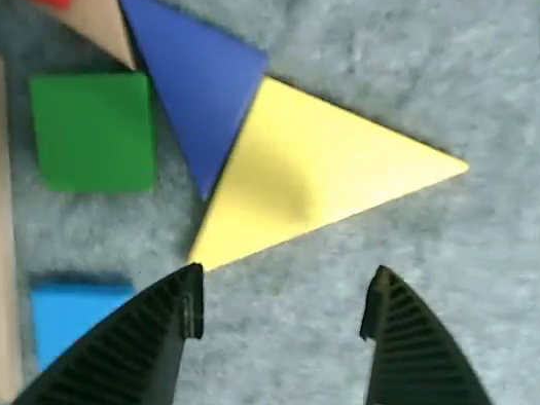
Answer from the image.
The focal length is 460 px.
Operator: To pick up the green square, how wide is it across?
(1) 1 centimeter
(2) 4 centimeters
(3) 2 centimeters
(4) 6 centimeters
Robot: 2
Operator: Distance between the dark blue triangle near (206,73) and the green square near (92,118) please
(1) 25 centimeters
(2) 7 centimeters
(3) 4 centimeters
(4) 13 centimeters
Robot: 3
